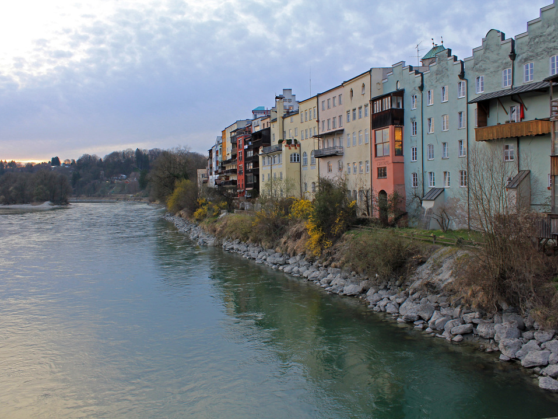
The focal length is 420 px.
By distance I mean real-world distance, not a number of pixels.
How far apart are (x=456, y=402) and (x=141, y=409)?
8947mm

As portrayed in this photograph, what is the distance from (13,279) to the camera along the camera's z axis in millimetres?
27352

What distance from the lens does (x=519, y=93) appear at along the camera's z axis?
69.6 ft

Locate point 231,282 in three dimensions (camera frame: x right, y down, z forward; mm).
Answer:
(-3054, 4634, 26642)

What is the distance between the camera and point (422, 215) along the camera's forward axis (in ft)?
92.9

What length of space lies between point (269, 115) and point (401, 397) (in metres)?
49.8

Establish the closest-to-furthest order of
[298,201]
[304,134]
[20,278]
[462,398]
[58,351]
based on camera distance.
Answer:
[462,398]
[58,351]
[20,278]
[298,201]
[304,134]

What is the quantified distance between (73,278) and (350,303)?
18666 mm

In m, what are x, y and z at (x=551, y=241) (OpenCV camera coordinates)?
(11.30, 1.34, 17.34)

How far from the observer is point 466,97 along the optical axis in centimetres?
2574

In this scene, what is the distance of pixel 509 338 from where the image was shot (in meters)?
14.2

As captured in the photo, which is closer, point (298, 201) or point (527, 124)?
point (527, 124)

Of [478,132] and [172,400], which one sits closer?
[172,400]

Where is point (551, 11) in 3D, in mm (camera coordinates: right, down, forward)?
(13269, -9620, 20409)

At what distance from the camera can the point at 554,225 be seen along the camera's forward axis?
16.5m

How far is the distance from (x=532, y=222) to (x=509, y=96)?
9.27 metres

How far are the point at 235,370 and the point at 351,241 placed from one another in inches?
559

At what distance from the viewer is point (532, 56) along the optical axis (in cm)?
2142

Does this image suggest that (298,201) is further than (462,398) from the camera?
Yes

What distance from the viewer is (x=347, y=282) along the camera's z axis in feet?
78.4

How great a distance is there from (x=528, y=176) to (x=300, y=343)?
14642 mm

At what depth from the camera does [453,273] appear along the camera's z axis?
59.7ft

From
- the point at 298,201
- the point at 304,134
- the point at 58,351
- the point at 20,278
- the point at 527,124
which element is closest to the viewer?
the point at 58,351
